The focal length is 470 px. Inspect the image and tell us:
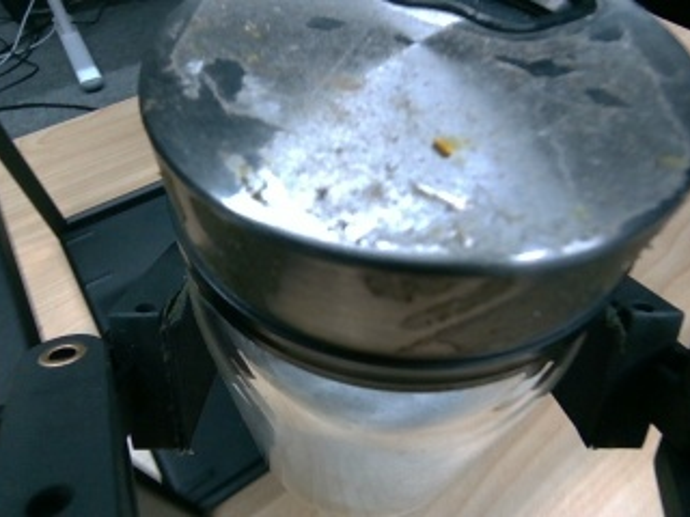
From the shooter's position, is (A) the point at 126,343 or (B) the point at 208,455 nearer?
(A) the point at 126,343

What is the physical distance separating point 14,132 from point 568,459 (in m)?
1.737

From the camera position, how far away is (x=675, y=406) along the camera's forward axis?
73 millimetres

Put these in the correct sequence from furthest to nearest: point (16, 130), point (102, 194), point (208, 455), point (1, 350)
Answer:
point (16, 130)
point (102, 194)
point (208, 455)
point (1, 350)

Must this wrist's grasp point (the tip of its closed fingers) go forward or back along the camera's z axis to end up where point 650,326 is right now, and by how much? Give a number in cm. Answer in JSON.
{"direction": "back", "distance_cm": 3.8}

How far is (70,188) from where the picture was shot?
31.1 cm

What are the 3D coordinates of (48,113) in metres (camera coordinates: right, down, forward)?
(-0.969, -0.476, 1.497)

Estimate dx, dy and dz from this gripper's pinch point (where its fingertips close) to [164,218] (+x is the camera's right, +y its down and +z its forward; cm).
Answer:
(-12.0, -3.3, 17.7)

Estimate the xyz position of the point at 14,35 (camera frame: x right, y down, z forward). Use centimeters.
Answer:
(-125.9, -84.9, 173.7)

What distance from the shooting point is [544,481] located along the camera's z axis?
20.2 centimetres

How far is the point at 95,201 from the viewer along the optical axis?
0.996ft

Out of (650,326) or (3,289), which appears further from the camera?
(3,289)

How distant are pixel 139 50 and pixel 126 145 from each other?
5.582 feet

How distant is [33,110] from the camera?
1.509 meters

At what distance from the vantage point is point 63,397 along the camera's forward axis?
2.40 inches

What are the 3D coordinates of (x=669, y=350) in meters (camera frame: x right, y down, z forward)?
(0.053, 0.015, 0.077)

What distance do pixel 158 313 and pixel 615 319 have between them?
75 mm

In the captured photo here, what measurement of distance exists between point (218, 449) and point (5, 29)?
87.74 inches

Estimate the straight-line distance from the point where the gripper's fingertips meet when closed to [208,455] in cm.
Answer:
13.7

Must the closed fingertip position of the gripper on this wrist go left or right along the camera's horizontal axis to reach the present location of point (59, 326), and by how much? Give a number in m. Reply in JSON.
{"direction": "left", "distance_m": 0.159}

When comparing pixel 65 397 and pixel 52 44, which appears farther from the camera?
pixel 52 44

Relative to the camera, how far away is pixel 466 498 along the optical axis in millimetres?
197

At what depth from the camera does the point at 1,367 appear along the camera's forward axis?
0.275 feet

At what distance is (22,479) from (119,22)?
228.0 centimetres

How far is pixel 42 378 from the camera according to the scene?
6.4cm

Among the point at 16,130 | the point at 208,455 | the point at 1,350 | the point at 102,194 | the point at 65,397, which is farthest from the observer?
the point at 16,130
